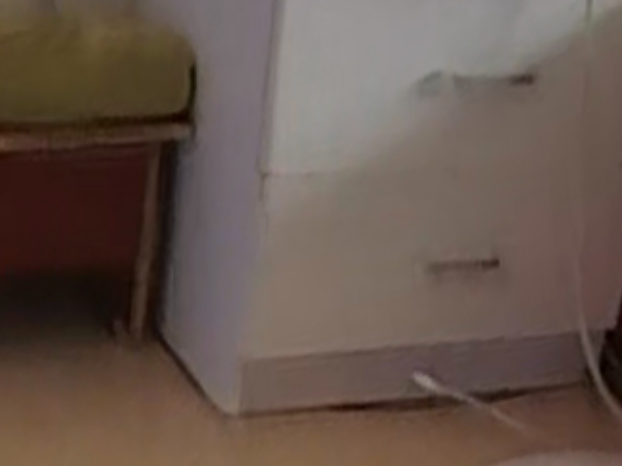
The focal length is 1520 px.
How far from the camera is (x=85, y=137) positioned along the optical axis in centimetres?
144.4

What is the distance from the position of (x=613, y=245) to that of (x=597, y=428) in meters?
0.201

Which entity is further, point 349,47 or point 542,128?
point 542,128

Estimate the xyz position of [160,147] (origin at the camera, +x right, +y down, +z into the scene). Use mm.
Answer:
(-151, -86, 1527)

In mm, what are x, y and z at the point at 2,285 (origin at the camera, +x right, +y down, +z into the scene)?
(-305, 53, 1492)

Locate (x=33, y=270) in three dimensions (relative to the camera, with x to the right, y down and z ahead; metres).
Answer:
(-0.276, 0.038, 1.500)

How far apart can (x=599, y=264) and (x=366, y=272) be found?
257 mm

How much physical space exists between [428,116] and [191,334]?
41.2cm

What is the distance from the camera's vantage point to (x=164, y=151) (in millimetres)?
1534

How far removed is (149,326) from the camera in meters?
1.601

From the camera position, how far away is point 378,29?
4.331ft

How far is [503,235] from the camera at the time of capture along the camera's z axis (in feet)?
5.000

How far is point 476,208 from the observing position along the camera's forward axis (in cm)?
150.1

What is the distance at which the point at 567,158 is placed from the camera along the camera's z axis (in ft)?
4.956

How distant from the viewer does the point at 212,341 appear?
1690 millimetres

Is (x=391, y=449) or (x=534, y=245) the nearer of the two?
(x=391, y=449)

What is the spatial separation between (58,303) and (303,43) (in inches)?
16.35

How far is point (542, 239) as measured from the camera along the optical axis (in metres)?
1.544

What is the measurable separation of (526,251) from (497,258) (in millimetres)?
31

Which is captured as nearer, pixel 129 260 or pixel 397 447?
pixel 397 447

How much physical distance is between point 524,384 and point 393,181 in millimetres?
301
